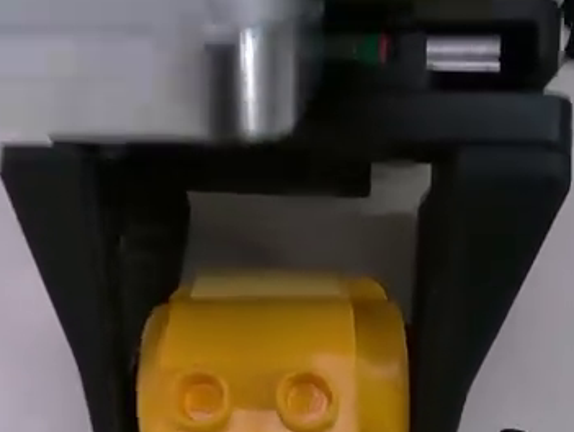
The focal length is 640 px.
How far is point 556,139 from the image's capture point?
0.332ft

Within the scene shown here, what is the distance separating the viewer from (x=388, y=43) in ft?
0.354

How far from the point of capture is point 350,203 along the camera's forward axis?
7.05 inches

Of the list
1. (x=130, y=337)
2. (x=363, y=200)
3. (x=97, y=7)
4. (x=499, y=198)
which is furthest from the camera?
(x=363, y=200)

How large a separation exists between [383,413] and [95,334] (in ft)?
0.181

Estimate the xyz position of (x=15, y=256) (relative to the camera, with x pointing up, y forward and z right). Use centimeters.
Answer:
(-1.1, 17.6, -7.6)

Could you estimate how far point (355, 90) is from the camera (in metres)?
0.104

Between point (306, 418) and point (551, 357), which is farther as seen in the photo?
point (551, 357)

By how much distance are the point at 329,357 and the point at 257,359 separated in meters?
0.013

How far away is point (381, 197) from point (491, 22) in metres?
0.076

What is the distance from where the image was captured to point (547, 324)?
15.8 centimetres

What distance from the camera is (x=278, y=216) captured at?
178mm

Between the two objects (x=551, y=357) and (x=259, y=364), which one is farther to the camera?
(x=551, y=357)

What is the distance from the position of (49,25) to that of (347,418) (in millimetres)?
77

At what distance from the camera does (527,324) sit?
15.9 cm

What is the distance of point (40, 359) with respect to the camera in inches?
6.31

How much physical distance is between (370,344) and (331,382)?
0.045ft

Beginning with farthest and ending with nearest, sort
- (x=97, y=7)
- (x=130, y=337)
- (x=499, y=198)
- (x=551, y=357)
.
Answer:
1. (x=551, y=357)
2. (x=130, y=337)
3. (x=499, y=198)
4. (x=97, y=7)

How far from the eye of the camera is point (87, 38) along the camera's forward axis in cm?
6.5

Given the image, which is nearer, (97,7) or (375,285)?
(97,7)

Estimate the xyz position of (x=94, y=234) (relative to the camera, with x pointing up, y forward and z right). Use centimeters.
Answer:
(-0.3, 11.3, -3.4)

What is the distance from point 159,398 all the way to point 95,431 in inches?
1.07

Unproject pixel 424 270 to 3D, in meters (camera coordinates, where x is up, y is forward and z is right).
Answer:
(-0.010, 0.118, 0.025)
